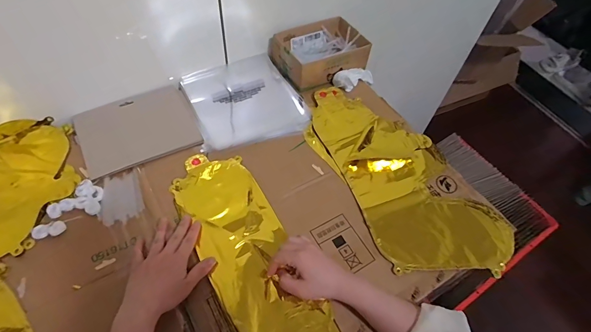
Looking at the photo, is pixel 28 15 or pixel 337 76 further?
pixel 337 76

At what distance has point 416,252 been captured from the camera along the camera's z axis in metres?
0.53

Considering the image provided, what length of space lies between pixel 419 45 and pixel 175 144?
1.21 m

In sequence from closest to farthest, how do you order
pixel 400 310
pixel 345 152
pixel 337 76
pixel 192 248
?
pixel 400 310 < pixel 192 248 < pixel 345 152 < pixel 337 76

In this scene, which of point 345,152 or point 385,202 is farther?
point 345,152

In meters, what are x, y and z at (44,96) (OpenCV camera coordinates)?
(-0.437, -0.121, 0.579)

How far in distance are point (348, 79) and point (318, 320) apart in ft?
1.60

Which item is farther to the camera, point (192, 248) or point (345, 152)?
point (345, 152)

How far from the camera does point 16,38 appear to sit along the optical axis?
1.684ft

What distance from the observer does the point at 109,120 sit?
646 mm

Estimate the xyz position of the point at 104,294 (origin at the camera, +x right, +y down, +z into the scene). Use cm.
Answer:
(-26.6, 17.9, 46.4)

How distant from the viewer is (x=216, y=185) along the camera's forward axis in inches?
22.28

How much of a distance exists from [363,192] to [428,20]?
103.5 centimetres

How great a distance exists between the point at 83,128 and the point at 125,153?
0.10m

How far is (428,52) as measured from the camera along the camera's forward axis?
56.36 inches

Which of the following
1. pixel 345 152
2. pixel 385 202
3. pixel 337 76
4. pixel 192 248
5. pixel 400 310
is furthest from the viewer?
pixel 337 76

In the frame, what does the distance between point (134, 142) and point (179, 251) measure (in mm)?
253

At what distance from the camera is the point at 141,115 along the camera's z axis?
0.66 m

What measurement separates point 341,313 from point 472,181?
0.73 m

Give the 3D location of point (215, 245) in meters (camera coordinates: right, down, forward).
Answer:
(-0.122, 0.120, 0.506)

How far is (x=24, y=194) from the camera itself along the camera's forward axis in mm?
536

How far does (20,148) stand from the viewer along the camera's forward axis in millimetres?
588

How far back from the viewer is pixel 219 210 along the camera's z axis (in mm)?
538
